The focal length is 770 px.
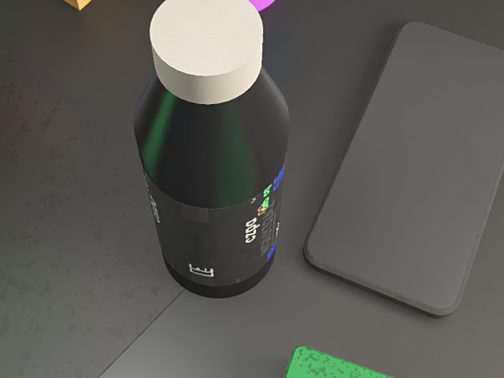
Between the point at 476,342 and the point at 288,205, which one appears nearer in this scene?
the point at 476,342

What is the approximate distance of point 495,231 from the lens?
1.106 ft

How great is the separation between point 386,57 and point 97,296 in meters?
0.18

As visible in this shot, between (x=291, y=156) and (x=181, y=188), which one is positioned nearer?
(x=181, y=188)

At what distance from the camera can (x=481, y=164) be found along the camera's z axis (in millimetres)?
343

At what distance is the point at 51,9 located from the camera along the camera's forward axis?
1.282 ft

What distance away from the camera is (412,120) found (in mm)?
354

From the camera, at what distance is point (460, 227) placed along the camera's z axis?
1.078ft

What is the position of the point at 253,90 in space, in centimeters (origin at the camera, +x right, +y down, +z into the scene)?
(0.0, -2.8, 21.7)

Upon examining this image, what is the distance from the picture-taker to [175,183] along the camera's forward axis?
0.767 ft

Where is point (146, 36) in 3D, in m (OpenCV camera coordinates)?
(-0.053, -0.076, 0.384)

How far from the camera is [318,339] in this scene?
12.35 inches

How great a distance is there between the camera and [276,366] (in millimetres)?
308

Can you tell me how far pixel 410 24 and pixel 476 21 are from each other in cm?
3.8

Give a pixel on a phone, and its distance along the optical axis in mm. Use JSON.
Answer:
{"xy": [416, 174], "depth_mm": 340}

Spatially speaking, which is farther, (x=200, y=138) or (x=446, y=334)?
(x=446, y=334)

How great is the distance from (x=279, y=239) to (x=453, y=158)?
0.285 ft

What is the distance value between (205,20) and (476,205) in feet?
0.58
